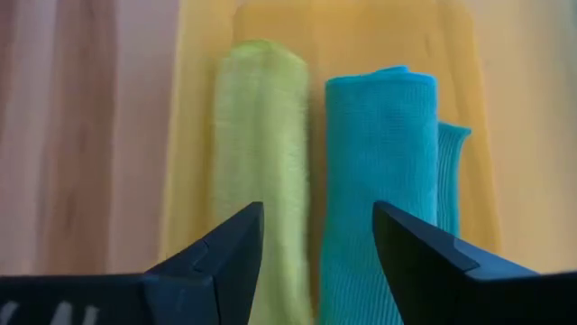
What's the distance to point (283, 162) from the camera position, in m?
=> 0.14 meters.
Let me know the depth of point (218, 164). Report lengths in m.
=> 0.15 meters.
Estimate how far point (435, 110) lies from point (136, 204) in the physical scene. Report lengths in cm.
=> 17 centimeters.
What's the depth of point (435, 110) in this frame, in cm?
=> 14 centimeters.
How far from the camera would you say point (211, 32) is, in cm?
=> 19 centimeters.
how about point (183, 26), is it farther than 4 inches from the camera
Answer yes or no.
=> Yes.
